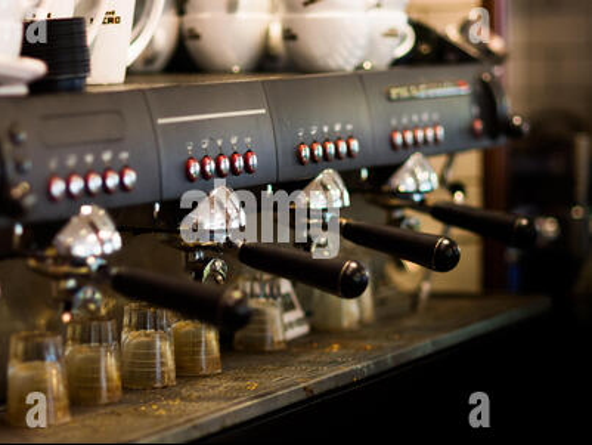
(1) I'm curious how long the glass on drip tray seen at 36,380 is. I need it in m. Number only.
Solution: 0.08
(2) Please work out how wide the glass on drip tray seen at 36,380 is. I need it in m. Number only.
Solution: 0.05
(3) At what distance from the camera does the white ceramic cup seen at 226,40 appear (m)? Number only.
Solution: 1.92
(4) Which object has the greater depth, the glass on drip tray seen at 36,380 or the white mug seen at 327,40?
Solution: white mug
